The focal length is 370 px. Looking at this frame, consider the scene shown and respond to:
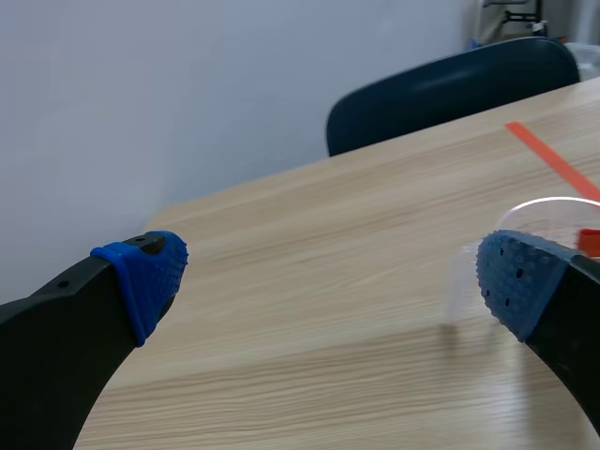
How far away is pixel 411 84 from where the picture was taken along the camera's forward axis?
2.169 feet

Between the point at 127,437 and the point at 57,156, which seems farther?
the point at 57,156

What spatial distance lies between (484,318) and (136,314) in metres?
0.333

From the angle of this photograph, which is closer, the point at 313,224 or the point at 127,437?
the point at 127,437

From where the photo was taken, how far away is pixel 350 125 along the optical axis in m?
0.671

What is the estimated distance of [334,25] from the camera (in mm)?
1065

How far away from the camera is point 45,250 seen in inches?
22.54

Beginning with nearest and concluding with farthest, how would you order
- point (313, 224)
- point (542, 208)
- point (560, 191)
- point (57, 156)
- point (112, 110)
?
point (542, 208), point (560, 191), point (313, 224), point (57, 156), point (112, 110)

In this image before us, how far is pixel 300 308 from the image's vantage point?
421 mm

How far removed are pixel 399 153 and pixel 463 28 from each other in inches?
66.84

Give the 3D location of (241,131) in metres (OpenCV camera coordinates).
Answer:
(-0.142, -0.233, 0.854)

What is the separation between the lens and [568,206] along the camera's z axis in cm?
30.5

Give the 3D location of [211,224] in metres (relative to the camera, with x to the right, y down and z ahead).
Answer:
(-0.153, -0.013, 0.619)

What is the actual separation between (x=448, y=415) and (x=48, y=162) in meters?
0.630

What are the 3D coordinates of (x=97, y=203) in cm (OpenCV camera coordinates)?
(-35.2, -4.9, 62.9)

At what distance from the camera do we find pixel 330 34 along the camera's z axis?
105.9cm

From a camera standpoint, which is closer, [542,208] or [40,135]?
[542,208]

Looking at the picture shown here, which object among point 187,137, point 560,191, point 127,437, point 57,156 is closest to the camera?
point 127,437

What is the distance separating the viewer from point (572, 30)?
6.631 feet

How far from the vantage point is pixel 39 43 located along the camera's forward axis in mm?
535

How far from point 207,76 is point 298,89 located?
297 millimetres

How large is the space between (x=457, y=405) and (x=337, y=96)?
1004 millimetres

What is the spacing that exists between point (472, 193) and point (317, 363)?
0.974 feet
